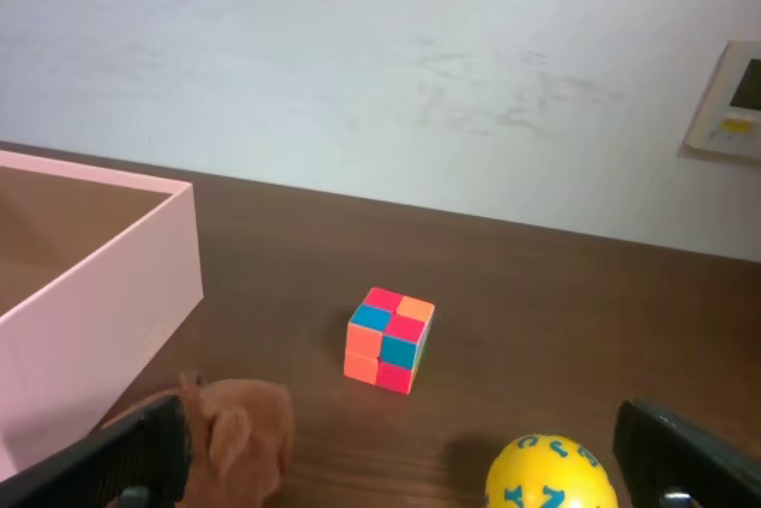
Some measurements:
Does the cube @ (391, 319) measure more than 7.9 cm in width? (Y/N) N.
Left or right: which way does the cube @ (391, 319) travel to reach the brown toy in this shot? Left.
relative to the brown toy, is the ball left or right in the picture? Right.
